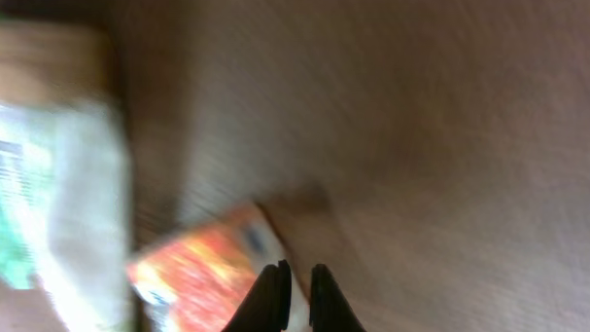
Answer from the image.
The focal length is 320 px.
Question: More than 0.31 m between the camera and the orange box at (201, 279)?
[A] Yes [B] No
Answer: B

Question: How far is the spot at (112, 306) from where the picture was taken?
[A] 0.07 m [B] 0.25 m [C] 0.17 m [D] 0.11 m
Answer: C

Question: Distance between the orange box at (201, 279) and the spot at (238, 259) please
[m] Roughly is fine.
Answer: 0.02 m.

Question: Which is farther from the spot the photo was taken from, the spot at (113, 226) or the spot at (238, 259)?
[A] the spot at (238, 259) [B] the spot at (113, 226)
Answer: B

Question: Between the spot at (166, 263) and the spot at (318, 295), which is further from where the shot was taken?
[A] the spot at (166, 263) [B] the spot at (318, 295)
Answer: A

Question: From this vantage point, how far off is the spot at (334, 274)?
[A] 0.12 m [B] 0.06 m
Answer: A

